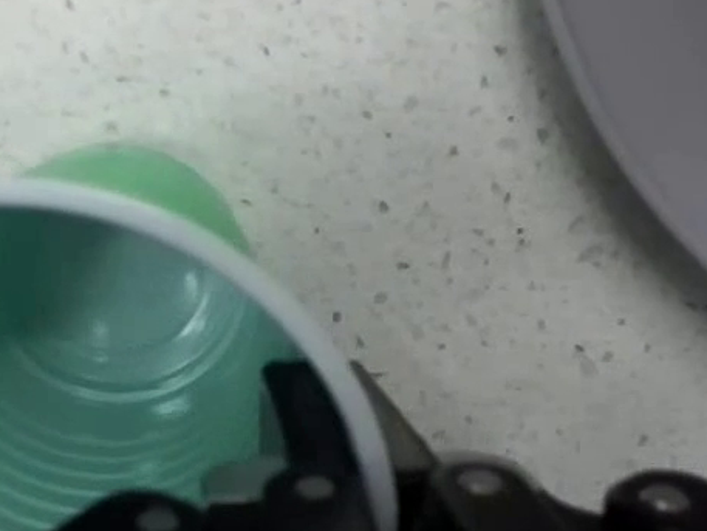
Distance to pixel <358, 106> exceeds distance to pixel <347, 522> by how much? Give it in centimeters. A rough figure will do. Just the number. 12
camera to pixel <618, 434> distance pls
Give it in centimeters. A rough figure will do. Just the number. 26
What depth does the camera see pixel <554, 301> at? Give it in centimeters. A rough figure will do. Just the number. 25
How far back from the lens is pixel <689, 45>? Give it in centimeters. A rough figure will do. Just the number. 23
